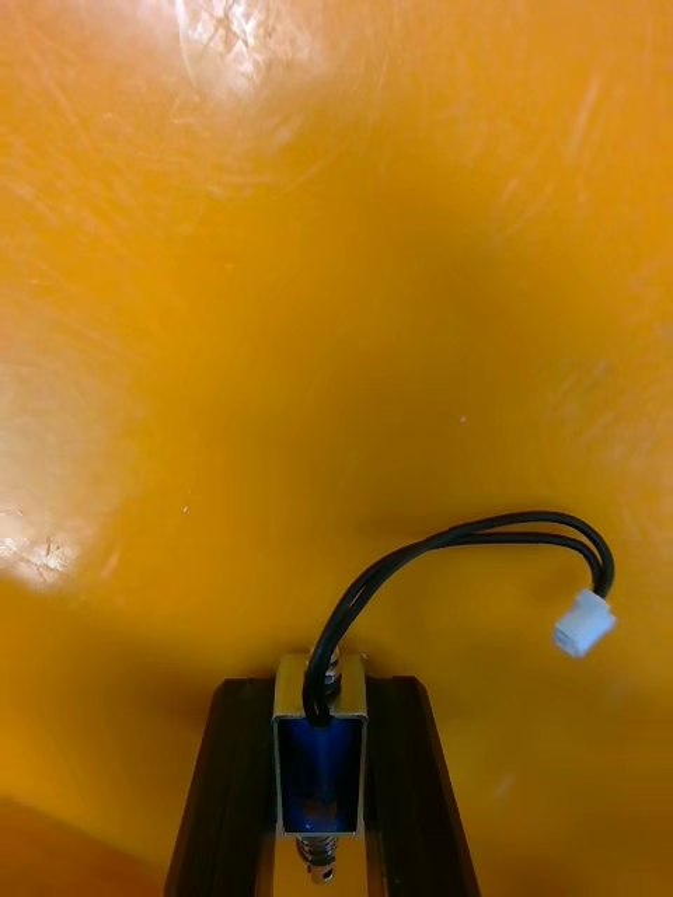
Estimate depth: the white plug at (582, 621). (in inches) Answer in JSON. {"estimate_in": 3.7}
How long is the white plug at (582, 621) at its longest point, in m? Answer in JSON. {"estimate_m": 0.012}
